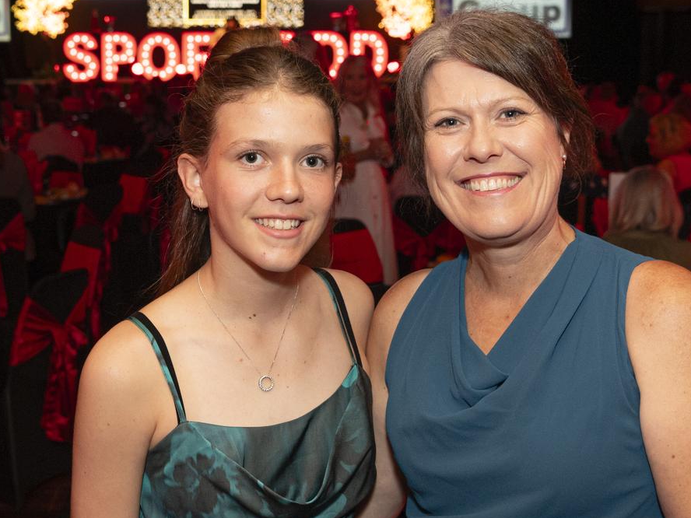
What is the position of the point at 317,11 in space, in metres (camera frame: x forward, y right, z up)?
(17.64, -0.52, 4.68)

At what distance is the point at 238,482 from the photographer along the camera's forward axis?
150 cm

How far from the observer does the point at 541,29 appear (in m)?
1.43

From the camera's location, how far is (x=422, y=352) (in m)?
1.58

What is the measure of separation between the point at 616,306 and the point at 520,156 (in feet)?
0.88

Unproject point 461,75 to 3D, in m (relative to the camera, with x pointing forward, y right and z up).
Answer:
(1.42, 0.18, 0.28)

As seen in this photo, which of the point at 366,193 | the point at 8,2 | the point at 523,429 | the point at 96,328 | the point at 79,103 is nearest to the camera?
the point at 523,429

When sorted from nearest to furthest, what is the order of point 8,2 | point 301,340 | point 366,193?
point 301,340 → point 366,193 → point 8,2

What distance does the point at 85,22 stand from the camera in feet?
60.3

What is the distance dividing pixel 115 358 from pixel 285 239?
1.04ft

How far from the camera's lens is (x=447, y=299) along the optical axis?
163 cm

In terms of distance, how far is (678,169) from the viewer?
240 inches

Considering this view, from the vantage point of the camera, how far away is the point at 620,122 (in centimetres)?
1109

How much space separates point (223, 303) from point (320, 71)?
43cm

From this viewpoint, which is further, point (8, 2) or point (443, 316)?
point (8, 2)

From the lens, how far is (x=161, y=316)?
61.3 inches

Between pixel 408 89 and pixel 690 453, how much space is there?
0.72 meters

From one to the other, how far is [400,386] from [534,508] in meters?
0.32

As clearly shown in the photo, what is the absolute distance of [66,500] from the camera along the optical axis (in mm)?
4014

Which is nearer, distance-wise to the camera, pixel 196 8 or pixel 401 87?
pixel 401 87

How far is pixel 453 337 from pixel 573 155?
0.37 meters

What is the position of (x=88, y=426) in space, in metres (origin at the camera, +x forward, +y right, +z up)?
(1.43, -0.39, -0.25)

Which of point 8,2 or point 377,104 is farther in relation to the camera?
point 8,2
